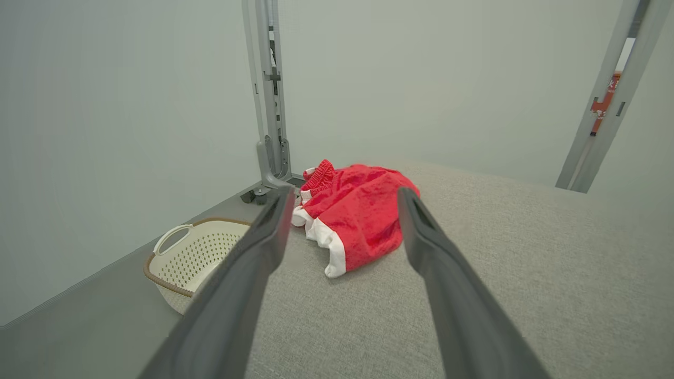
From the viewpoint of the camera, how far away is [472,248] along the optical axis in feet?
1.04

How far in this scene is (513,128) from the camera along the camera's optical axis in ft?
2.41

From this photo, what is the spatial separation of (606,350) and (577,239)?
0.16m

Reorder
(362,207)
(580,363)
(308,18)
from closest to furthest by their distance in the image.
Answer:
1. (580,363)
2. (362,207)
3. (308,18)

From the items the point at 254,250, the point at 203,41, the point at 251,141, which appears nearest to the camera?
the point at 254,250

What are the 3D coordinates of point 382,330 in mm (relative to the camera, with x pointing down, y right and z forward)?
(142, 43, 239)

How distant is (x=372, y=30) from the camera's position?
31.85 inches

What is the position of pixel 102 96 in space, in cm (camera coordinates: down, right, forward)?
(-19.7, -54.7, 57.9)

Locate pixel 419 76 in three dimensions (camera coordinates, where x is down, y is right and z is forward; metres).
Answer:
(-0.324, 0.260, 0.798)

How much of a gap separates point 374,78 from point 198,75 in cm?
55.3

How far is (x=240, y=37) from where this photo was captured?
33.84 inches

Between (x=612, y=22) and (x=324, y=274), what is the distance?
848 millimetres

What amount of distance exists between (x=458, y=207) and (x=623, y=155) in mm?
609

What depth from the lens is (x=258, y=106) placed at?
1.01m

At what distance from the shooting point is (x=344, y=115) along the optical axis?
0.97 m

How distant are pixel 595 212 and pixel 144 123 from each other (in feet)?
3.22

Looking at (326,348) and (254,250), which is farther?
(326,348)

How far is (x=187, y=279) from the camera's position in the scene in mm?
716

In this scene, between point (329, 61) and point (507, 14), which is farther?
point (329, 61)

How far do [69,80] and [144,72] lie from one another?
15.9 cm

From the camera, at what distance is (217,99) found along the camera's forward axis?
0.84m

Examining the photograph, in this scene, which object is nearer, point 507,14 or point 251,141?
point 507,14

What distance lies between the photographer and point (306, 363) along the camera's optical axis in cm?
22.4
